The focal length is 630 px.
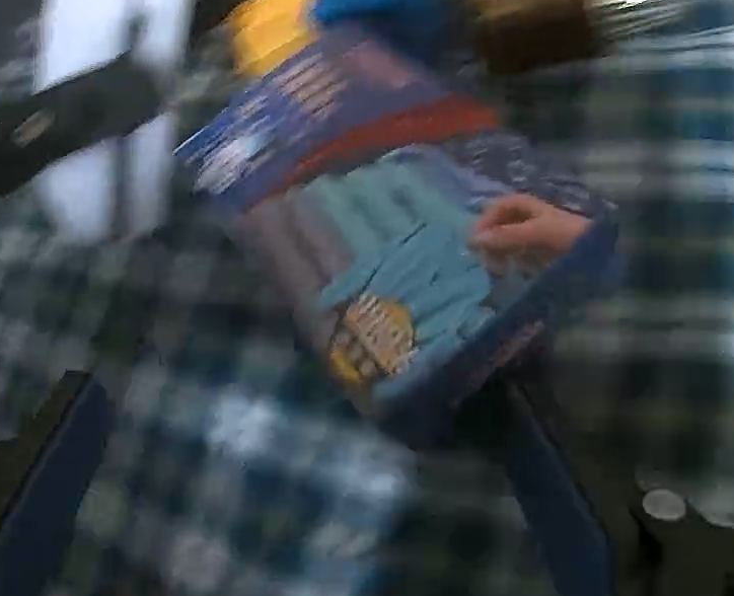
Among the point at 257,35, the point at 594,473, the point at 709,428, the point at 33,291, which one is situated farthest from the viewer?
the point at 33,291

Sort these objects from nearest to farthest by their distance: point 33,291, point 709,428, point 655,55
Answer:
point 709,428 → point 655,55 → point 33,291

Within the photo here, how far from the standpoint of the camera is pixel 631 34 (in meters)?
0.148

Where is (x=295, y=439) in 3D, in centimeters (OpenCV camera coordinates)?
(-1.6, 3.4, 14.5)

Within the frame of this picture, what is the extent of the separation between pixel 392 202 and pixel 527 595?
0.081m

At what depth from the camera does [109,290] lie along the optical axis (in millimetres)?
195

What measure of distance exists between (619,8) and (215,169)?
0.111 m

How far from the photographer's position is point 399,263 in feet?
0.356

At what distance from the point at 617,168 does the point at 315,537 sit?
108 mm

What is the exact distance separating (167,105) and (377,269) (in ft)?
0.270

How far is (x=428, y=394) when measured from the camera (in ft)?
0.331

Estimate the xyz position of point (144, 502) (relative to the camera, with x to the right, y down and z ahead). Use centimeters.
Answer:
(-5.8, 5.7, 15.5)

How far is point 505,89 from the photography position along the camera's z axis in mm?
160

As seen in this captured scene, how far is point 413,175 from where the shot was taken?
4.61 inches

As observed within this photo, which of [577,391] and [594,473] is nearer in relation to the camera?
[594,473]

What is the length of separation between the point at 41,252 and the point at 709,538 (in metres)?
0.236

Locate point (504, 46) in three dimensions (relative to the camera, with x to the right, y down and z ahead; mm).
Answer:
(38, -65, 153)

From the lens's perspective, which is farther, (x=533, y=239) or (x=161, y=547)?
(x=161, y=547)

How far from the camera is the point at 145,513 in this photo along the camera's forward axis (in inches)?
6.04

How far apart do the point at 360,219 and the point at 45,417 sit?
0.219 ft

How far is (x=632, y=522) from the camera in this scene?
0.076m

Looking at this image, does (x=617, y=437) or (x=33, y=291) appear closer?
(x=617, y=437)

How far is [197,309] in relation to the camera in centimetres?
17.5
